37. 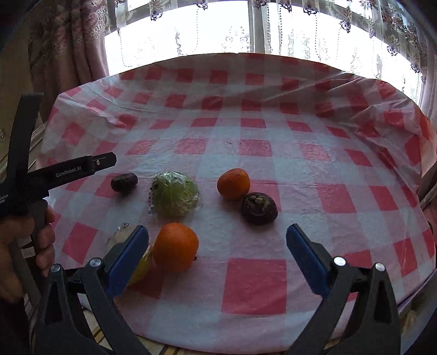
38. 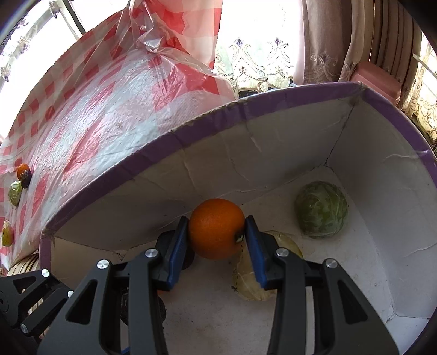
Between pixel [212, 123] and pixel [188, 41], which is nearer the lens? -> pixel [212, 123]
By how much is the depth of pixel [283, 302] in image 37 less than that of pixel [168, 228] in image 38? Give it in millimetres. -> 56
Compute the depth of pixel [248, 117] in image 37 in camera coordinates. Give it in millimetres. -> 393
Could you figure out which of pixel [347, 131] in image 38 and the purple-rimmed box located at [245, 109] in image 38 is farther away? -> pixel [347, 131] in image 38
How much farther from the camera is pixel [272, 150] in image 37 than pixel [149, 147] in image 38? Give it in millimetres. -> 189
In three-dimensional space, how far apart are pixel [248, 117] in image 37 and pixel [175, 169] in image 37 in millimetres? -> 242
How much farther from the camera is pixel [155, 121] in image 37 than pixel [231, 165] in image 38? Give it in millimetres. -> 292
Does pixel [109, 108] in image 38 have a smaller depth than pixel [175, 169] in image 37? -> yep
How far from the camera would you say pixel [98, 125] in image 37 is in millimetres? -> 347
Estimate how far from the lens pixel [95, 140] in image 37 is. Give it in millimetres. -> 338
